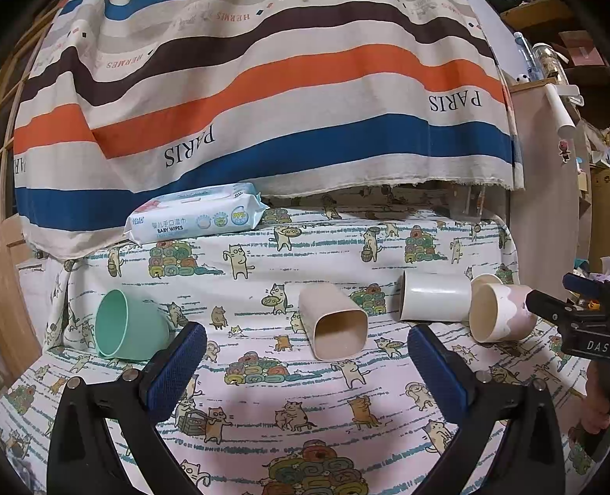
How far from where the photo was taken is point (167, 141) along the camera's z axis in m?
0.342

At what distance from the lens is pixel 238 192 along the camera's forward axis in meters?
0.328

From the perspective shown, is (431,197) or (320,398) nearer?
(320,398)

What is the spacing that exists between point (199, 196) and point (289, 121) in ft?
0.603

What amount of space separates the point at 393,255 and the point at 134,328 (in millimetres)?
390

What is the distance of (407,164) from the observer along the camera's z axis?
324 millimetres

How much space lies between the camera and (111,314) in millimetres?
251

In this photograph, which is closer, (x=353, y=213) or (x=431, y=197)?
(x=353, y=213)

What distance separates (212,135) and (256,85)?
0.114m

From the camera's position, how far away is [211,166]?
0.381m

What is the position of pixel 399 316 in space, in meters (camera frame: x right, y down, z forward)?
(0.160, 0.115, 0.369)

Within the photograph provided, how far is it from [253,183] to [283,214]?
0.079 metres

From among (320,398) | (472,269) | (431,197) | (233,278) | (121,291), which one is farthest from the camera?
(431,197)

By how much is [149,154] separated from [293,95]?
0.867 ft

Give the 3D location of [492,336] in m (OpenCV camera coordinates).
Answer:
(0.245, 0.114, 0.224)

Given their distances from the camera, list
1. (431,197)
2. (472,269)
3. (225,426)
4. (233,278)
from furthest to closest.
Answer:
(431,197), (472,269), (233,278), (225,426)

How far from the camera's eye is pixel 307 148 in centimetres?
36.6

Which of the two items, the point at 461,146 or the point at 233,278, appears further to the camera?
the point at 461,146

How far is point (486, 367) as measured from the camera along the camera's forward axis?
0.665 feet

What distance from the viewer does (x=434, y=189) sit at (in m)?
0.556

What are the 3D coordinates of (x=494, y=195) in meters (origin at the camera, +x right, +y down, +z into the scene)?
(0.478, -0.137, 0.454)

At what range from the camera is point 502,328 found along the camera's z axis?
0.705 ft

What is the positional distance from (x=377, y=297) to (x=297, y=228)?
182mm
